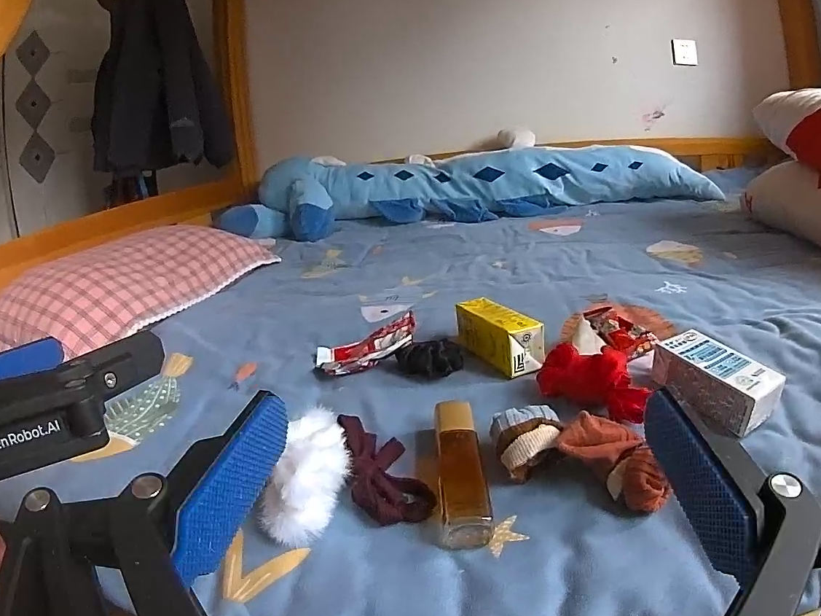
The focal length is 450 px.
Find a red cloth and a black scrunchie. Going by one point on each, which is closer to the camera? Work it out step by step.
Red cloth: pixel (586, 380), depth: about 33.5 cm
Black scrunchie: pixel (430, 359), depth: about 41.3 cm
Comparison: 33.5 < 41.3
Closer to the camera: red cloth
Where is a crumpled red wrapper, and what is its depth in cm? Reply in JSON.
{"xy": [368, 351], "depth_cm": 47.1}
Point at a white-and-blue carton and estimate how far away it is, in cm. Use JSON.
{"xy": [717, 380], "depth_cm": 29.3}
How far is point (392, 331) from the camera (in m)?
0.487
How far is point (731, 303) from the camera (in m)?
0.507
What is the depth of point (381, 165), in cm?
132.2
